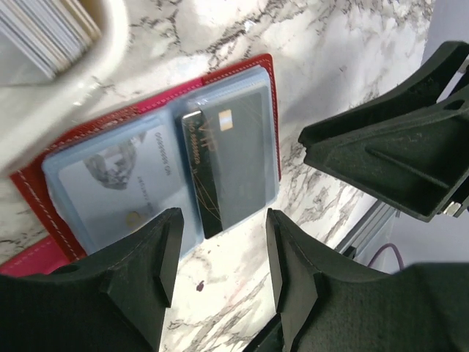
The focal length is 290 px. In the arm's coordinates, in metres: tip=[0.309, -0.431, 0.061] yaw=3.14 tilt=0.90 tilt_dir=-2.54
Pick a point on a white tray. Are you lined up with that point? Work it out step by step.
White tray: at (34, 111)
Going straight down, the gripper lands at: (187, 197)
Gap right in the image ≈ -0.074 m
Gap up in the image ≈ 0.066 m
Image right, in the arm's axes = (cos(yaw), sin(yaw)) = (cos(3.14), sin(3.14)) = (-1.000, 0.002)
Image up, in the arm's axes = (-sin(yaw), cos(yaw)) = (-0.002, -1.000)
Move = gap right × image right + gap up × image up = -0.074 × (-1.000, 0.002) + 0.066 × (-0.002, -1.000) = (0.074, -0.066) m
New position = tip + move = (0.309, -0.431) + (0.074, -0.066) = (0.383, -0.497) m
Distance to move = √(0.074² + (-0.066)²) = 0.099 m
Lined up (within 0.02 m)? 0.099 ≥ 0.02, so no
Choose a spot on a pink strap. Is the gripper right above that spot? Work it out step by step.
Pink strap: at (42, 257)
Going straight down, the gripper lands at: (187, 197)
Gap right in the image ≈ -0.075 m
Gap up in the image ≈ -0.006 m
Image right, in the arm's axes = (cos(yaw), sin(yaw)) = (cos(3.14), sin(3.14)) = (-1.000, 0.002)
Image up, in the arm's axes = (-sin(yaw), cos(yaw)) = (-0.002, -1.000)
Move = gap right × image right + gap up × image up = -0.075 × (-1.000, 0.002) + (-0.006) × (-0.002, -1.000) = (0.075, 0.006) m
New position = tip + move = (0.309, -0.431) + (0.075, 0.006) = (0.384, -0.425) m
Distance to move = √(0.075² + 0.006²) = 0.075 m
Lined up (within 0.02 m)? 0.075 ≥ 0.02, so no
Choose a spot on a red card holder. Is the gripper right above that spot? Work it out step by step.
Red card holder: at (30, 180)
Going straight down, the gripper lands at: (187, 197)
Gap right in the image ≈ -0.071 m
Gap up in the image ≈ 0.030 m
Image right, in the arm's axes = (cos(yaw), sin(yaw)) = (cos(3.14), sin(3.14)) = (-1.000, 0.002)
Image up, in the arm's axes = (-sin(yaw), cos(yaw)) = (-0.002, -1.000)
Move = gap right × image right + gap up × image up = -0.071 × (-1.000, 0.002) + 0.030 × (-0.002, -1.000) = (0.071, -0.030) m
New position = tip + move = (0.309, -0.431) + (0.071, -0.030) = (0.380, -0.461) m
Distance to move = √(0.071² + (-0.030)²) = 0.077 m
Lined up (within 0.02 m)? 0.077 ≥ 0.02, so no
